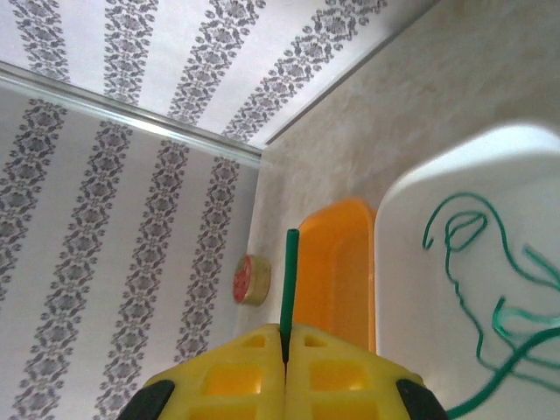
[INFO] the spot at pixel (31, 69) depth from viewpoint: 27 inches
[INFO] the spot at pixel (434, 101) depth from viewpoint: 15 inches
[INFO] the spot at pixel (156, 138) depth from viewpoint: 32 inches
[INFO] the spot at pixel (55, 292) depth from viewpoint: 26 inches
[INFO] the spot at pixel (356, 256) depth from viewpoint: 17 inches
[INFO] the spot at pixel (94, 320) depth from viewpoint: 27 inches
